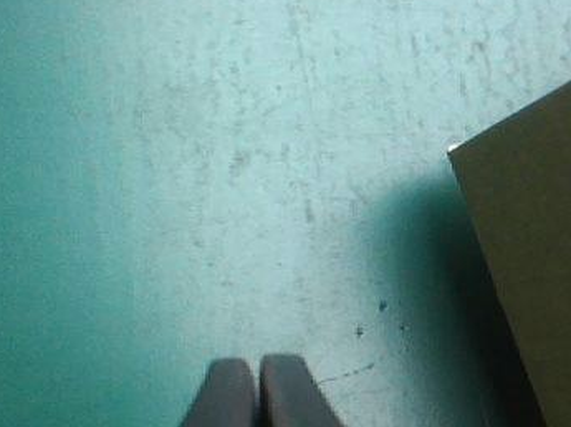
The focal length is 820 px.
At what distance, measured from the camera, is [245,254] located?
0.304m

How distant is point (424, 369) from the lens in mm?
308

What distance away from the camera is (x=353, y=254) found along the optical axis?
311 mm

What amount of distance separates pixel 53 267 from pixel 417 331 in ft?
0.447

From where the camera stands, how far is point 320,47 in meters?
0.324

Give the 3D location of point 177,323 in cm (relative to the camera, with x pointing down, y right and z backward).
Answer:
(4.0, -3.9, -29.5)

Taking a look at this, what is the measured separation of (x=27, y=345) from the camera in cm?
28.4

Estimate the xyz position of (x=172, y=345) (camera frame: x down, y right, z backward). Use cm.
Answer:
(4.7, -4.0, -29.3)

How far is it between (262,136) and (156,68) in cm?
4.8

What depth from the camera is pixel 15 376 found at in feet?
0.924

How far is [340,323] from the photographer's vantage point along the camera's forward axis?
1.002 feet

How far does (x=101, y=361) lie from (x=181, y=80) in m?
0.109

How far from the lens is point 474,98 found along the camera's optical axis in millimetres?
332

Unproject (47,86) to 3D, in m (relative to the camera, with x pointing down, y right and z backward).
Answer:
(-0.047, -0.089, -0.301)

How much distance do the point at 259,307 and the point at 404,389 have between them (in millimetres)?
62

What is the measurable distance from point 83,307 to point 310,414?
0.678 ft

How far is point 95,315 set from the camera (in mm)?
290
